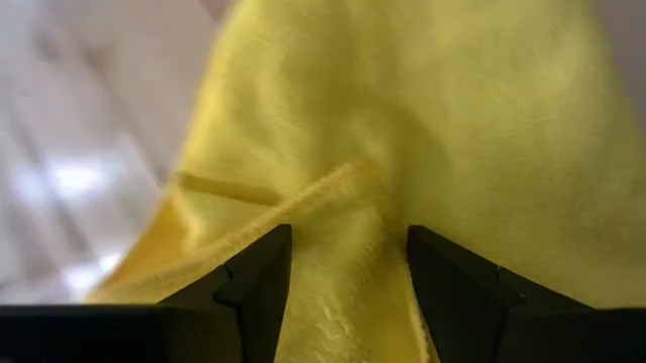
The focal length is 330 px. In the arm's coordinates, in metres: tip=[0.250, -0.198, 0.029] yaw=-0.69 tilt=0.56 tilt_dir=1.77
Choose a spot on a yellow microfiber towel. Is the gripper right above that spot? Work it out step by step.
Yellow microfiber towel: at (398, 114)
Spot straight below the gripper: (364, 237)
Gap right in the picture ≈ 0.009 m
Gap up in the picture ≈ 0.045 m
Picture right, in the arm's axes = (cos(yaw), sin(yaw)) = (cos(-0.69), sin(-0.69)) = (0.771, -0.637)
Picture up, in the arm's axes = (-sin(yaw), cos(yaw)) = (0.637, 0.771)
Move = gap right × picture right + gap up × picture up = 0.009 × (0.771, -0.637) + 0.045 × (0.637, 0.771) = (0.036, 0.029) m
Goal = tip + move = (0.250, -0.198) + (0.036, 0.029) = (0.286, -0.169) m
Distance to move = √(0.036² + 0.029²) = 0.046 m
Lined up (within 0.02 m)? 0.046 ≥ 0.02, so no
